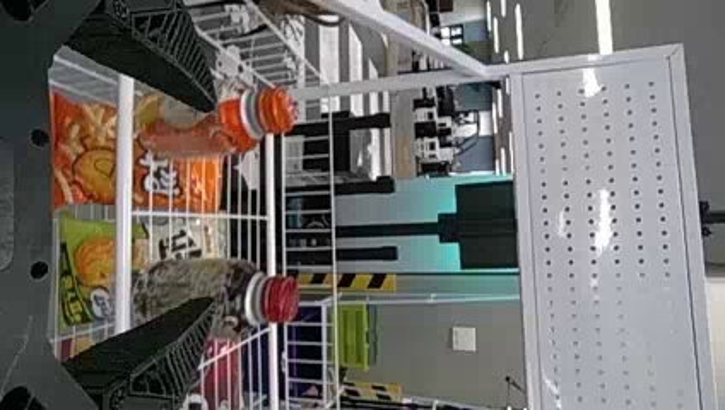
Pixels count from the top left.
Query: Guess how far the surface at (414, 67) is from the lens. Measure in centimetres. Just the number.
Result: 739
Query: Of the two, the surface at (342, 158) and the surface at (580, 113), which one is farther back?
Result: surface at (342, 158)
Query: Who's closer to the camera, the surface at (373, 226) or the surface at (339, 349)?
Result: surface at (373, 226)
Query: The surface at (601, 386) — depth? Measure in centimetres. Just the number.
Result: 42
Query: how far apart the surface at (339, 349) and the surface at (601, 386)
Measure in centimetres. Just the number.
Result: 156
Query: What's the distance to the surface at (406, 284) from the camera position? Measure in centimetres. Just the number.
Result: 212
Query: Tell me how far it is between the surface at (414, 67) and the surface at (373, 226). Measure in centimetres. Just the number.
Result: 667
